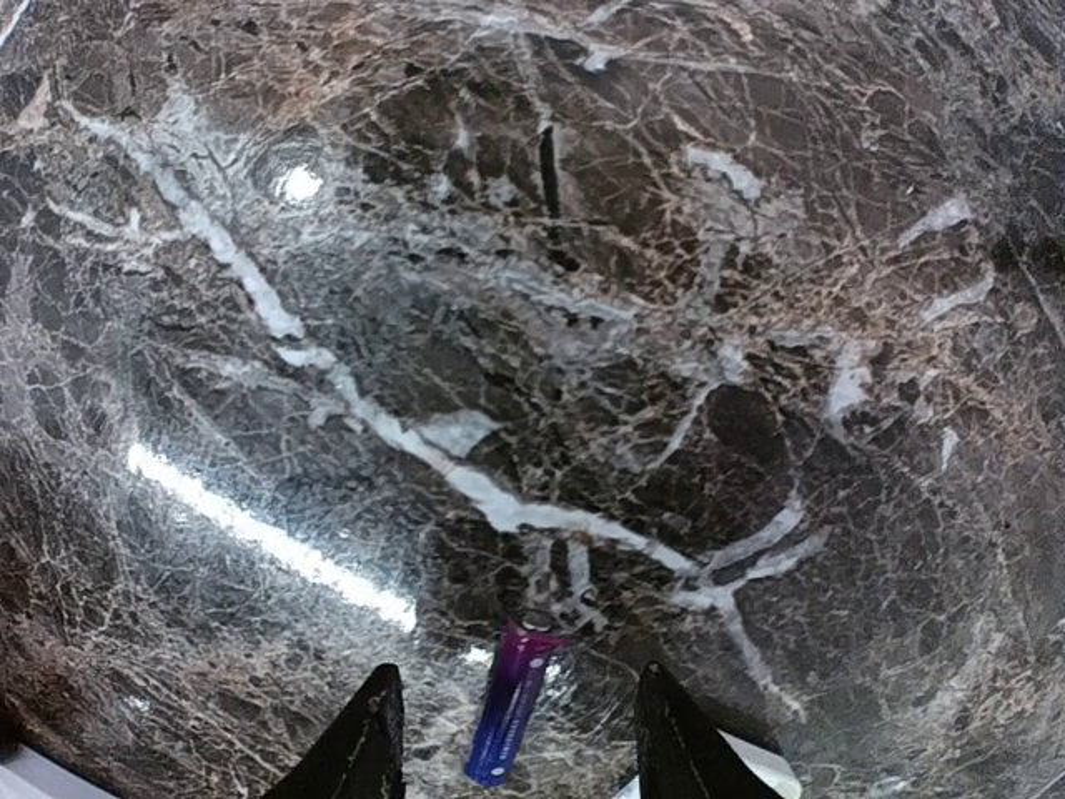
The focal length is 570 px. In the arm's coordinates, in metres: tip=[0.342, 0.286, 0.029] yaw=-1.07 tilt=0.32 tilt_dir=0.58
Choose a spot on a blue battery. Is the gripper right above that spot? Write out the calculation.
Blue battery: pixel (508, 701)
Going straight down, the gripper lands at: (521, 656)
Gap right in the picture ≈ -0.002 m
Gap up in the picture ≈ -0.010 m
Picture right, in the arm's axes = (cos(yaw), sin(yaw)) = (cos(-1.07), sin(-1.07)) = (0.480, -0.877)
Picture up, in the arm's axes = (-sin(yaw), cos(yaw)) = (0.877, 0.480)
Move = gap right × picture right + gap up × picture up = -0.002 × (0.480, -0.877) + (-0.010) × (0.877, 0.480) = (-0.010, -0.003) m
New position = tip + move = (0.342, 0.286) + (-0.010, -0.003) = (0.332, 0.283) m
Length of the move = √((-0.010)² + (-0.003)²) = 0.010 m
Lined up (within 0.02 m)? 0.010 < 0.02, so yes
